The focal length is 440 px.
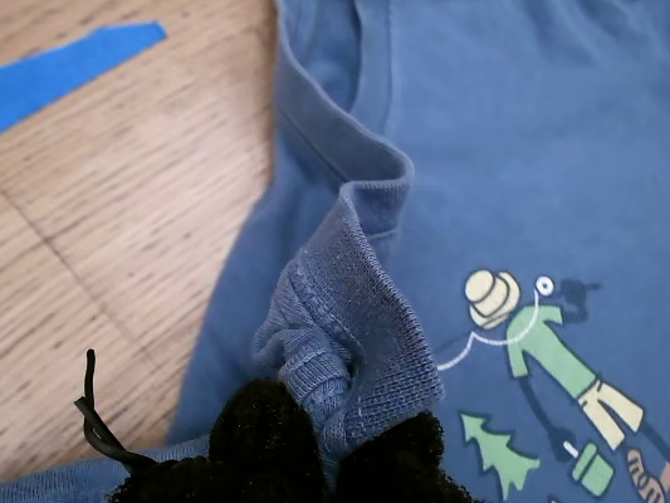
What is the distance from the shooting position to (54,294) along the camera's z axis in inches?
4.50

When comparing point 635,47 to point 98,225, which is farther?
point 635,47

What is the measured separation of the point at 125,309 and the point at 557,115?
175 mm

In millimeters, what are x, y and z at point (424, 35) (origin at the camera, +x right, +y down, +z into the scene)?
(34, -83, 168)

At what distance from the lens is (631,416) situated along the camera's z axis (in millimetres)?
149

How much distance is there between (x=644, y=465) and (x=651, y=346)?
0.042m

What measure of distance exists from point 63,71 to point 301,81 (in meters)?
0.072

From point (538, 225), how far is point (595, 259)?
2.6 cm

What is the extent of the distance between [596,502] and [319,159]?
0.137 meters

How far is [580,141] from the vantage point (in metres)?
0.179

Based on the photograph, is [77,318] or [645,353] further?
[645,353]

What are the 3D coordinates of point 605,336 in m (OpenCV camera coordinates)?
(0.096, 0.030, 0.156)

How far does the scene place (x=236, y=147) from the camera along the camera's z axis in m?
0.139

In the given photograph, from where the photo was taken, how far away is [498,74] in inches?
6.90

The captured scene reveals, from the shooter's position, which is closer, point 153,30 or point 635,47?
point 153,30

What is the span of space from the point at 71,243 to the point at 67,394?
0.040 m

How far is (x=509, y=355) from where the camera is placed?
143 mm

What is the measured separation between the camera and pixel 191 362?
118mm

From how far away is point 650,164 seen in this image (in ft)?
0.615

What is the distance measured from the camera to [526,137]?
17.1 centimetres

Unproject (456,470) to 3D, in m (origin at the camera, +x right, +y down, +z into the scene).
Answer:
(0.036, 0.064, 0.127)
